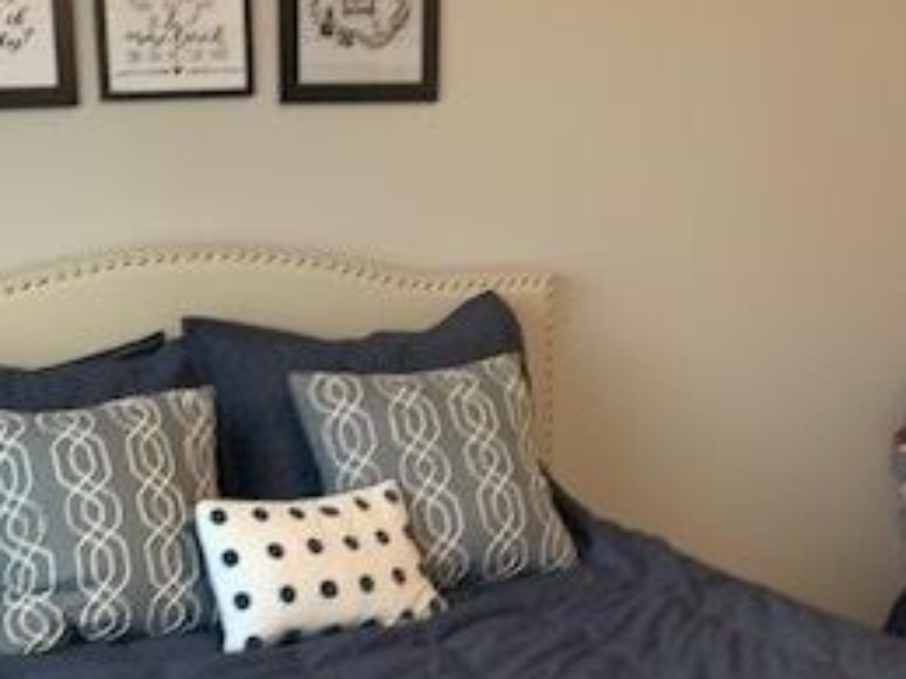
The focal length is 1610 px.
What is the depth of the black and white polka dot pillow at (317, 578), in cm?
244.3
